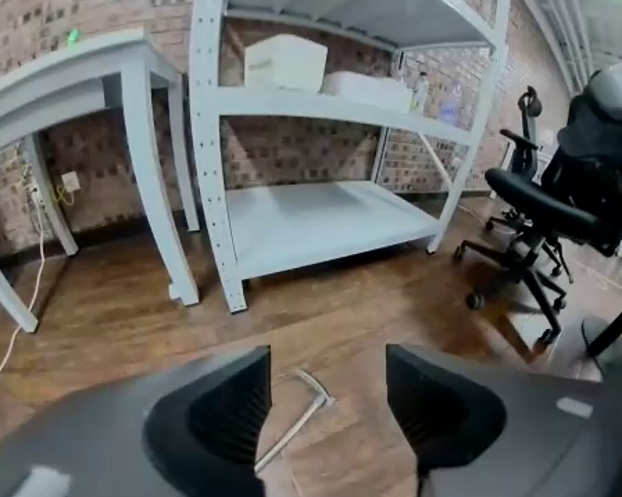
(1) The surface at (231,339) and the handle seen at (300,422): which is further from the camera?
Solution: surface at (231,339)
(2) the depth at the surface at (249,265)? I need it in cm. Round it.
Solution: 57
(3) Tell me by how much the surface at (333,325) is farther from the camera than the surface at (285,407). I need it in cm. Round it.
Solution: 20
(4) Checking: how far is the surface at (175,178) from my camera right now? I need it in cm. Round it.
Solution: 89
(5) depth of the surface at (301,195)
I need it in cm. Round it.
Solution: 99
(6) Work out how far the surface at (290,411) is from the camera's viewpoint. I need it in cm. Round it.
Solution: 42
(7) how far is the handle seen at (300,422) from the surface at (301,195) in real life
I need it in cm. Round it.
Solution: 88
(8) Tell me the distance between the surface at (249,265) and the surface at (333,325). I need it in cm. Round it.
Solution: 31
